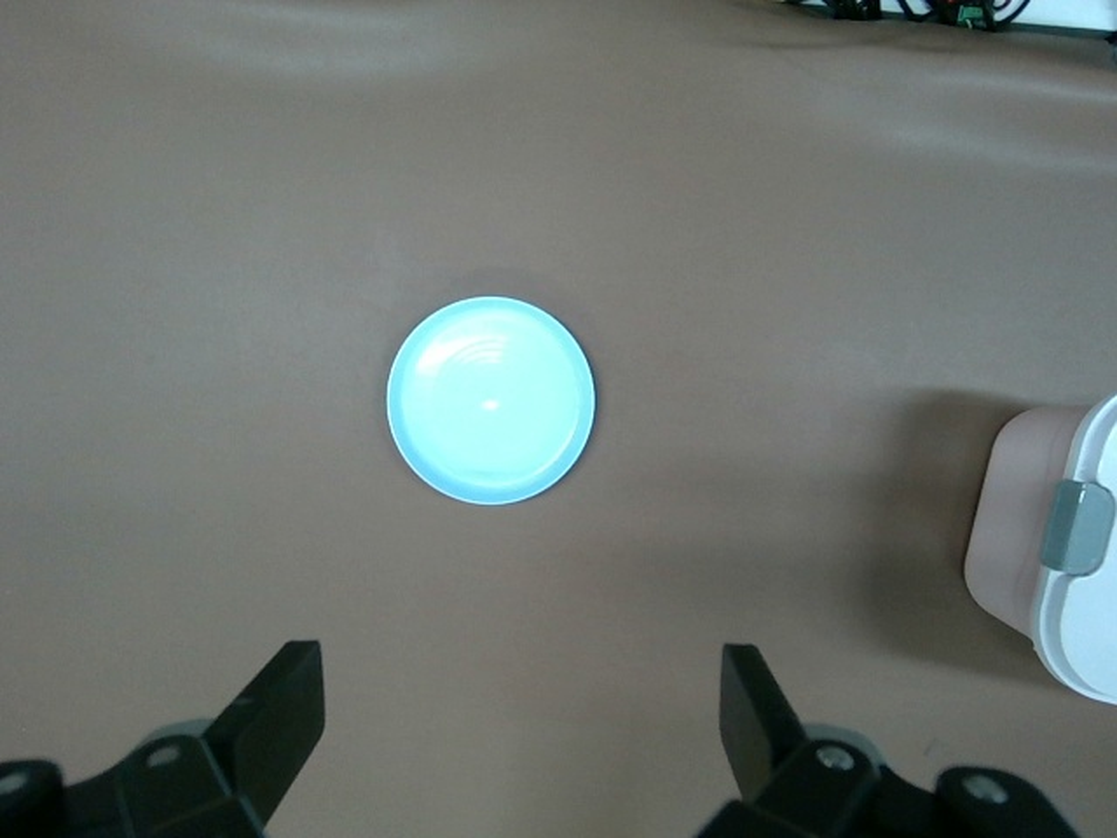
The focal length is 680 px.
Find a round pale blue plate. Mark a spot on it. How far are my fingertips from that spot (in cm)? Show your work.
Where the fingertips would meet: at (521, 682), depth ≈ 16.4 cm
Round pale blue plate: at (491, 383), depth ≈ 61.3 cm
Ahead = object depth − fingertip depth = 61.3 − 16.4 = 44.9 cm
Right of the fingertips ≈ -5.5 cm
Down from the fingertips ≈ -10.1 cm
Distance = √(ahead² + right² + down²) = √(44.9² + (-5.5)² + (-10.1)²) = 46.3 cm
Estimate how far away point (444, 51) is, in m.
0.606
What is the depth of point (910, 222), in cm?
61.5
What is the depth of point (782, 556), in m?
0.629
